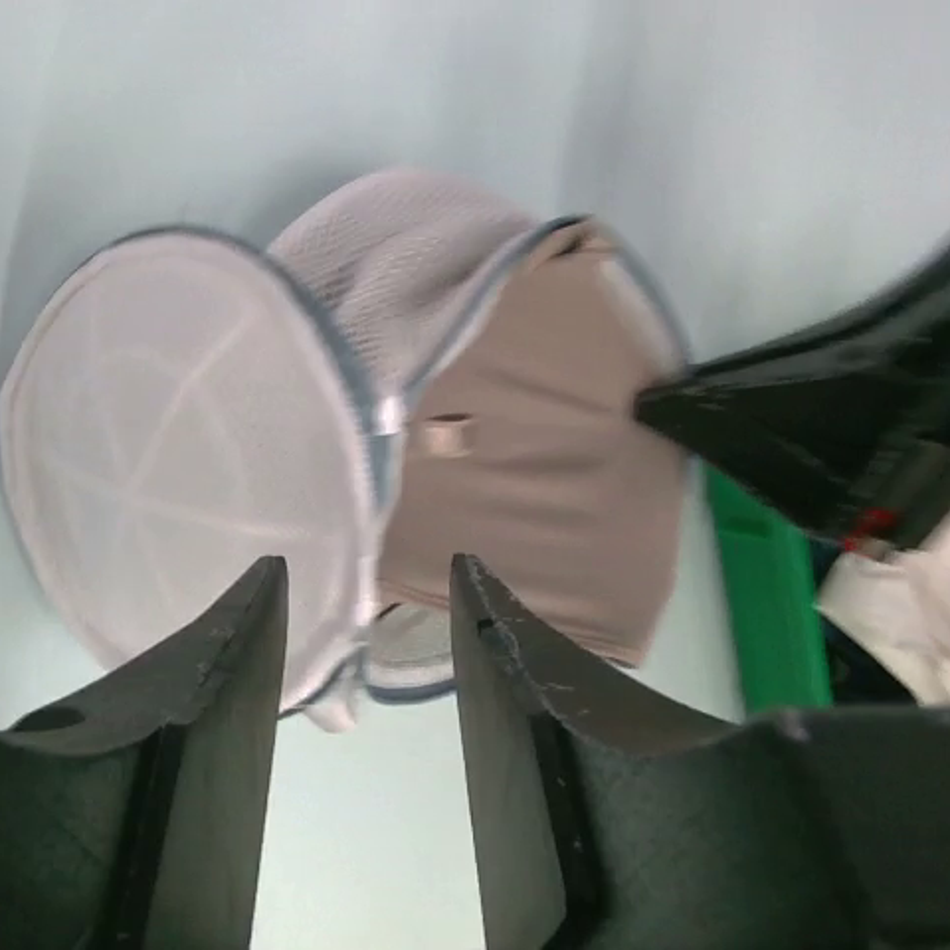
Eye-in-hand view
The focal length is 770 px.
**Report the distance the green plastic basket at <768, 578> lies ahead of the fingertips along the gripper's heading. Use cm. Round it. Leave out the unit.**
13

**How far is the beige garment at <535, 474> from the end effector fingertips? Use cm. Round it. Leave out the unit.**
14

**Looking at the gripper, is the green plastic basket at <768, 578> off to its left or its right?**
right

